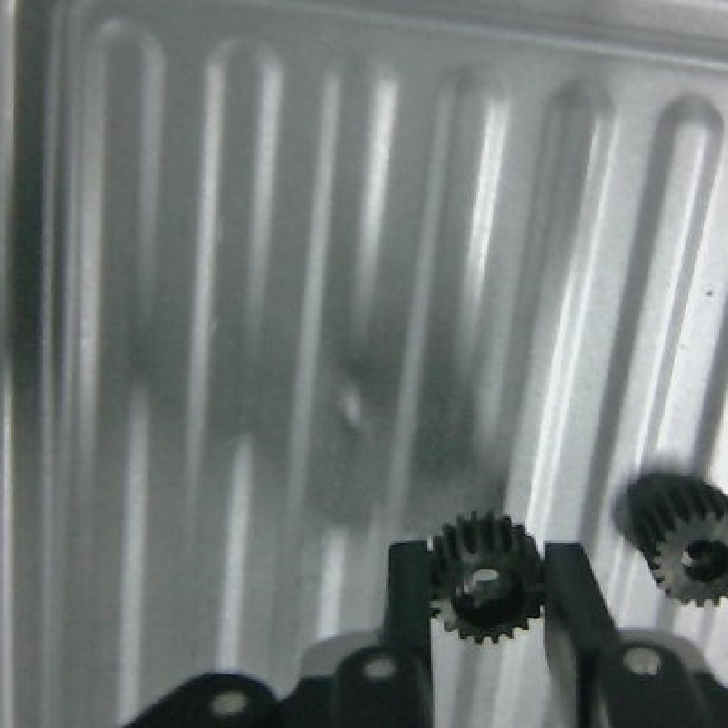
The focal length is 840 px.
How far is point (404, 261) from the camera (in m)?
0.159
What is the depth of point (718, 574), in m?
0.165
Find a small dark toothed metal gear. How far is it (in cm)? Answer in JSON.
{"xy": [486, 560], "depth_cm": 15.1}
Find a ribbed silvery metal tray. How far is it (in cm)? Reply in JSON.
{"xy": [366, 207], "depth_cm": 15.6}
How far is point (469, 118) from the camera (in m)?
0.153
